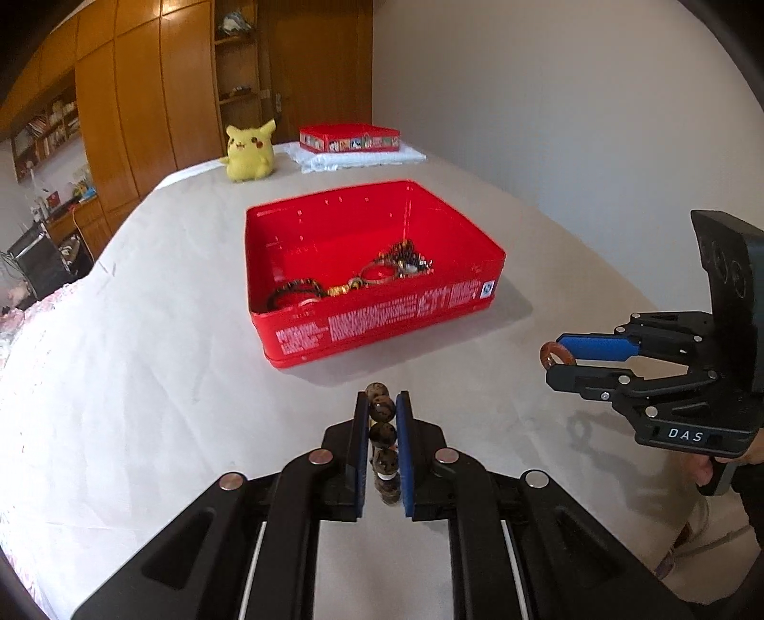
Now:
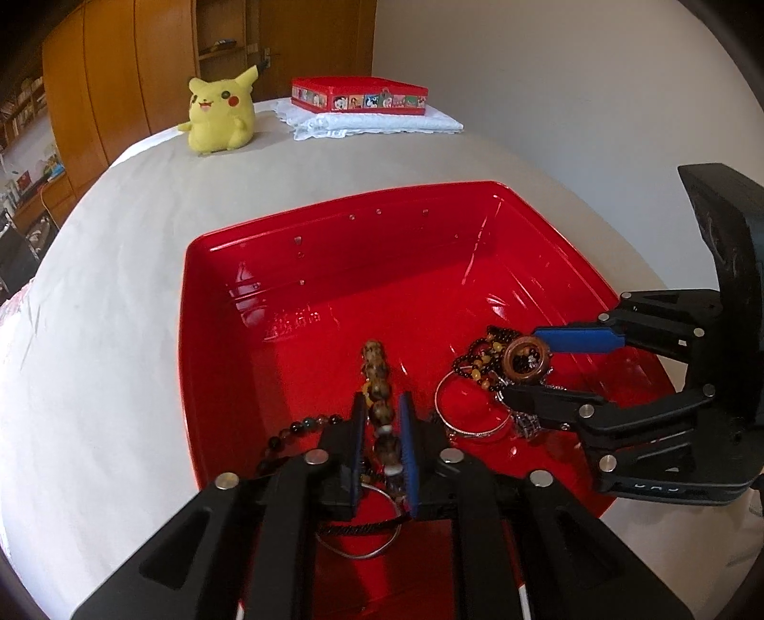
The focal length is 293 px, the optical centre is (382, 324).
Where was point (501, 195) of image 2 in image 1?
[411, 186]
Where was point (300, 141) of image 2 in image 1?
[306, 174]
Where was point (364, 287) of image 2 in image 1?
[333, 238]
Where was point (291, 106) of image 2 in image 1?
[299, 148]
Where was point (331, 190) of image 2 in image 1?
hidden
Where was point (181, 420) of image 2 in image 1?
[229, 289]
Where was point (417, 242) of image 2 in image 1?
[364, 217]
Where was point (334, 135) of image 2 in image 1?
[329, 169]
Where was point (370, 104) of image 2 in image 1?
[355, 145]
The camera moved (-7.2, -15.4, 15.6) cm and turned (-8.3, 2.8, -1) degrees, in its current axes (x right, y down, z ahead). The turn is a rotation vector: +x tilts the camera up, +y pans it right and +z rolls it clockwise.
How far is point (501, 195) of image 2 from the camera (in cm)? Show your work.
Match in image 1: (411, 186)
Lens distortion: too large to triangulate
Depth ≈ 21.5 cm
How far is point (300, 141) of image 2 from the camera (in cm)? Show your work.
Match in image 1: (306, 174)
Lens distortion: too large to triangulate
Depth ≈ 41.0 cm
